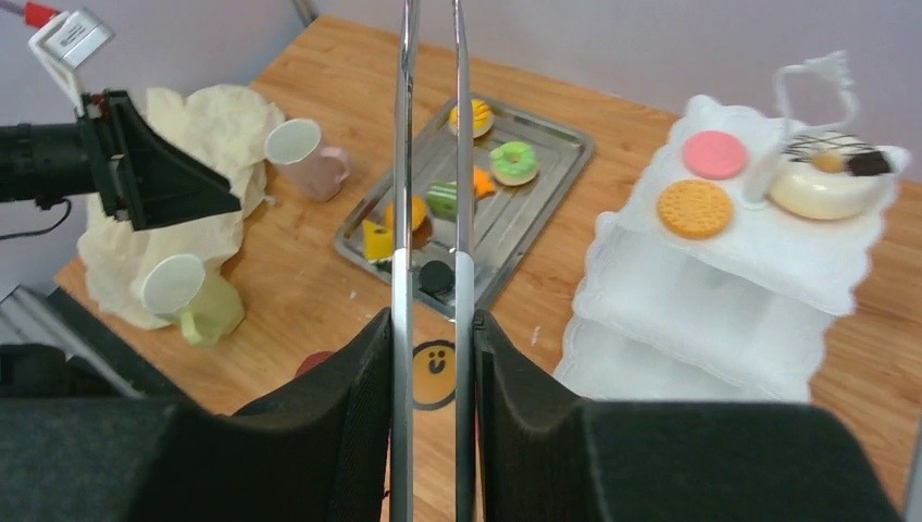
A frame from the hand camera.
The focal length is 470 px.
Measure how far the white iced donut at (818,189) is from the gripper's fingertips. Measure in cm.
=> roughly 28.9 centimetres
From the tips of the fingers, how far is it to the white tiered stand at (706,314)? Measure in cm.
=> The fingertips are 35.7 centimetres from the white tiered stand.
